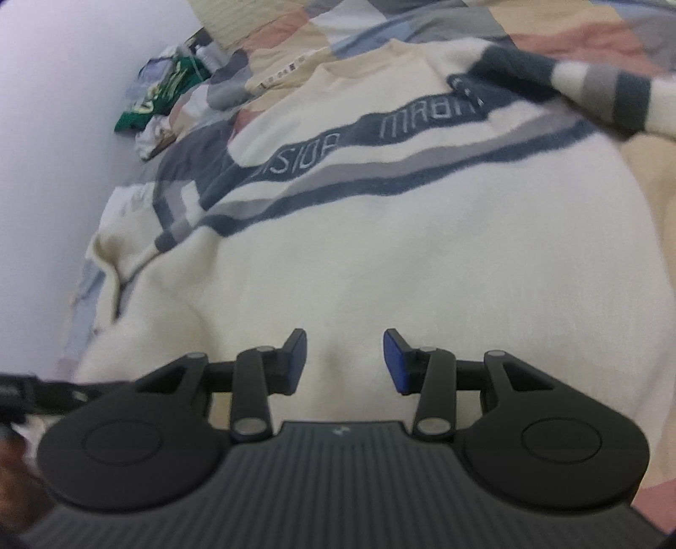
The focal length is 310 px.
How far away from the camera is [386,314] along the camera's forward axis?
0.640ft

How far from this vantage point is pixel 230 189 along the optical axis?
0.42 metres

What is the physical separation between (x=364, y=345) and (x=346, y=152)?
211 mm

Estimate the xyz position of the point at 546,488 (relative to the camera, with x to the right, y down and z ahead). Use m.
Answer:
(0.034, 0.038, 0.034)

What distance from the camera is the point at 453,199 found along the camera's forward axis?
220mm

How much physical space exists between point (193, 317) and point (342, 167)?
0.21m

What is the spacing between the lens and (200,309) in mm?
284

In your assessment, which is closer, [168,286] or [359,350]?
[359,350]

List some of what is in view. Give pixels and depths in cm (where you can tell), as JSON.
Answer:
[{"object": "patchwork quilt", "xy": [582, 30]}, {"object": "quilted pillow", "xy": [237, 16], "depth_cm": 87.5}, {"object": "plain wall", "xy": [55, 126]}]

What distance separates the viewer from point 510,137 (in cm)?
23.7

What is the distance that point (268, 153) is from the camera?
0.44 meters

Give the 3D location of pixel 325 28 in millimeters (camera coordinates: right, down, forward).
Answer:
(-46, -582, 629)

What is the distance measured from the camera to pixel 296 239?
268 millimetres

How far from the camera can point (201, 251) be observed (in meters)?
0.32

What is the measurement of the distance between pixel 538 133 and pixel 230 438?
29.5 cm

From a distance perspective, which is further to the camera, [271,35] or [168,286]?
[271,35]

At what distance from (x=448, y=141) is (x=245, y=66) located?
29.54 inches

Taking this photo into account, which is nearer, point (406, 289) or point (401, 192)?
point (406, 289)
